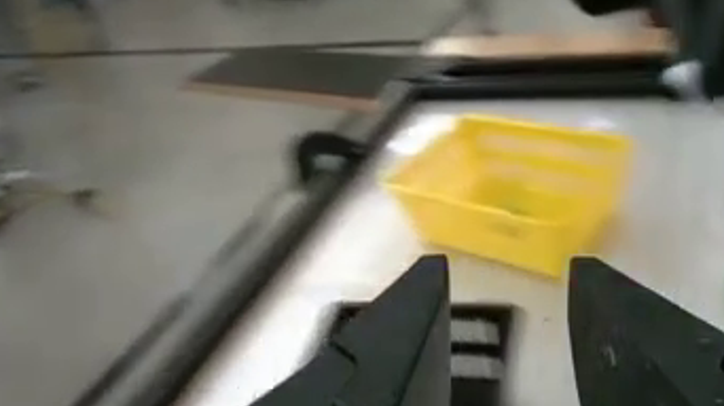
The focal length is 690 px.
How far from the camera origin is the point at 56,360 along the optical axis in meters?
1.973

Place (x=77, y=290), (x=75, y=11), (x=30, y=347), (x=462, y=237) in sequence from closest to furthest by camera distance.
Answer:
(x=462, y=237), (x=30, y=347), (x=77, y=290), (x=75, y=11)

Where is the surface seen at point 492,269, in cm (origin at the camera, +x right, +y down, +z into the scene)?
(9.3, 4.7, 48.0)

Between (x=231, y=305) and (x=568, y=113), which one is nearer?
(x=231, y=305)

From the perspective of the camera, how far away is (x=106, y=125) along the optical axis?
3326 millimetres

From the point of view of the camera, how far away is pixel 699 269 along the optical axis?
16.67 inches

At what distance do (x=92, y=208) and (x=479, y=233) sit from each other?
2.460 metres

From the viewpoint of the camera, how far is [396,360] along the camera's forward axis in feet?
0.234

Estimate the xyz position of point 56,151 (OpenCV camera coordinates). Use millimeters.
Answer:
(-1344, -237, 3227)

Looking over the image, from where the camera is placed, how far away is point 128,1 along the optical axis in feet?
17.309

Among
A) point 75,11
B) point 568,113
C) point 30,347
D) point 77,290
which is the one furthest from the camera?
point 75,11

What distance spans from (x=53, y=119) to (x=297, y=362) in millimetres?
3477

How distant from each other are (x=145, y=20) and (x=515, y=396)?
4.810m

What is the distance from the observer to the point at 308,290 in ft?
1.701

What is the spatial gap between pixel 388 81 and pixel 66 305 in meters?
1.466

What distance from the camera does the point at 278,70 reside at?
11.127 feet

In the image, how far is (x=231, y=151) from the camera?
2783mm

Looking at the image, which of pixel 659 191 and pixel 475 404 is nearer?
pixel 475 404

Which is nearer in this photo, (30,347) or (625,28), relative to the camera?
(625,28)

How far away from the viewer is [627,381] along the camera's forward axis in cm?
7.8

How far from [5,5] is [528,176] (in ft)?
14.543

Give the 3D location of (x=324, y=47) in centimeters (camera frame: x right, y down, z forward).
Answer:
(-17.7, -79.1, 349.5)

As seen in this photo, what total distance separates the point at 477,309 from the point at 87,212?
2521 millimetres
